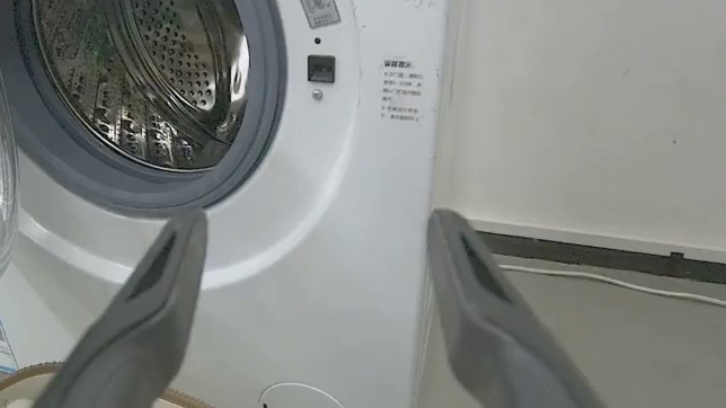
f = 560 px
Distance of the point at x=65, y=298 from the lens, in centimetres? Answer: 62 cm
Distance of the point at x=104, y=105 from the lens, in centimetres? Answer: 71 cm
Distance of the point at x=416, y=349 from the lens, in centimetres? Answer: 53 cm
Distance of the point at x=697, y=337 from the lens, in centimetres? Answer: 90 cm
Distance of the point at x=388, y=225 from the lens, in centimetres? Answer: 48 cm
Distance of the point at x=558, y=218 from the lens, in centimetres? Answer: 102 cm
